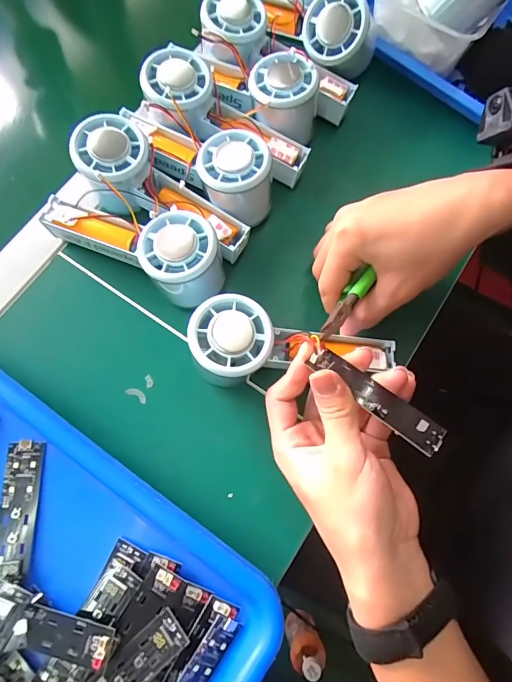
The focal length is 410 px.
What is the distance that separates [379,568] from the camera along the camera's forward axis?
22.8 centimetres

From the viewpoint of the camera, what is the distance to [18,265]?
1.177 feet

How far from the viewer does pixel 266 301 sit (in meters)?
0.354

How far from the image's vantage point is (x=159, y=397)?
322 millimetres

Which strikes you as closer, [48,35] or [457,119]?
[457,119]

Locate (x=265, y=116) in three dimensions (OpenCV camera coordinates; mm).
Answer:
(8, -191, 347)

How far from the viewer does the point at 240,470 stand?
31.0 centimetres

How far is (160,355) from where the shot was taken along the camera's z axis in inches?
13.08

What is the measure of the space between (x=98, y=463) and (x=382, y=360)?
211 millimetres

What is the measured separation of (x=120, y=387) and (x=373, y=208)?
0.232 meters

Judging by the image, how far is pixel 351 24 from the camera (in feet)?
1.166

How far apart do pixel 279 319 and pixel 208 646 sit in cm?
23.8

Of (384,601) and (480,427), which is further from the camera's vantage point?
(480,427)

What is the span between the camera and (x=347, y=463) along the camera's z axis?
0.768 ft

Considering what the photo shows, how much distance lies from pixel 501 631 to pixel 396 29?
490 millimetres

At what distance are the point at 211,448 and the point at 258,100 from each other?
28.5cm

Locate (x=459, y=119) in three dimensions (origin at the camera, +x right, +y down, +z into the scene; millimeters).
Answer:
(196, -213, 394)

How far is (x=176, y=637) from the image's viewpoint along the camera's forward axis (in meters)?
0.249

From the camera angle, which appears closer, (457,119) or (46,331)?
(46,331)

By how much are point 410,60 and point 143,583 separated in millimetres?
491

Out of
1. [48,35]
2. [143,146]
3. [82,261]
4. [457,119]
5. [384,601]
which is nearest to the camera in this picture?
[384,601]

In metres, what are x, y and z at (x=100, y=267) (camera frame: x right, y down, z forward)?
(-0.133, -0.063, 0.350)

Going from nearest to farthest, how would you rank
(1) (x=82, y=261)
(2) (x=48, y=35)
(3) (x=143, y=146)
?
(3) (x=143, y=146), (1) (x=82, y=261), (2) (x=48, y=35)
